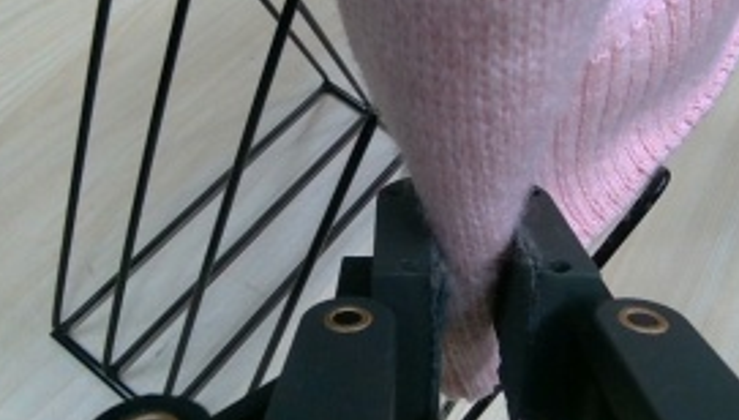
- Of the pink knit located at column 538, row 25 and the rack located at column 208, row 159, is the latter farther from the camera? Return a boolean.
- true
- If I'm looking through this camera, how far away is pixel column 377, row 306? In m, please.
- It's about 0.076 metres away.
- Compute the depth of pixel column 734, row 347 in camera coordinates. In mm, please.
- I'd say 299 millimetres.
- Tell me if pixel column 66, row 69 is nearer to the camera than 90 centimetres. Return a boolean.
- true
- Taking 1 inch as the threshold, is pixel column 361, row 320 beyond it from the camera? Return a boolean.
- true
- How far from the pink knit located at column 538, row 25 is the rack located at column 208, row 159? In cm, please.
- It comes to 28.3 centimetres.
